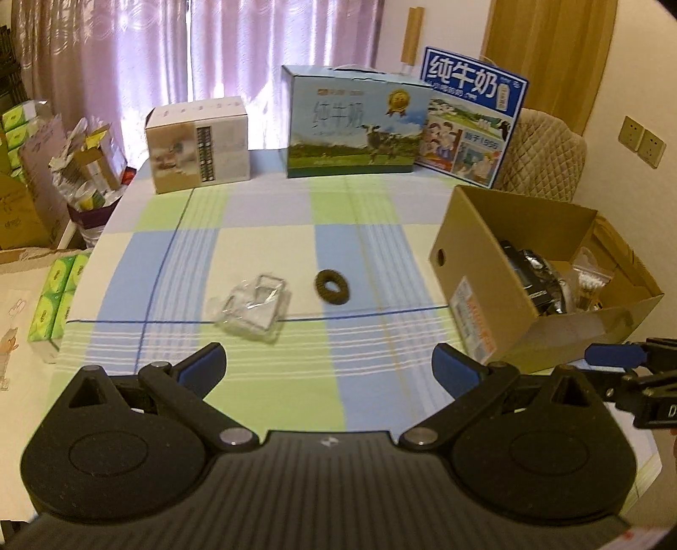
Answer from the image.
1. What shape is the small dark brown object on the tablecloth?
It is shaped like a ring.
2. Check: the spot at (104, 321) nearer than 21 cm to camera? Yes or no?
No.
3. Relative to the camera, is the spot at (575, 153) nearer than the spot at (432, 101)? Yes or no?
No.
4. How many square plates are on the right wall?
There are two square plates on the wall.
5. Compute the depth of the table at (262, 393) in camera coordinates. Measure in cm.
Approximately 28.4 cm.
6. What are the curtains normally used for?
Covering a window
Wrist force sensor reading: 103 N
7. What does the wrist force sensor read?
The wrist force sensor reads 103 N.
